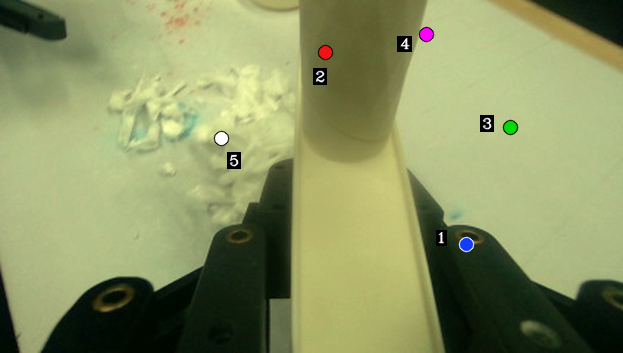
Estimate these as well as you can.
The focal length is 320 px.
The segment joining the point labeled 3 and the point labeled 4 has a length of 133 millimetres.
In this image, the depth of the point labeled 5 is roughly 221 millimetres.
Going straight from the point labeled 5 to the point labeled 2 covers 159 millimetres.
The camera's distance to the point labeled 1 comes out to 70 millimetres.
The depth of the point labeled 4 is 323 millimetres.
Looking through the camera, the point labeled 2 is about 76 millimetres away.
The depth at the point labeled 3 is 253 millimetres.
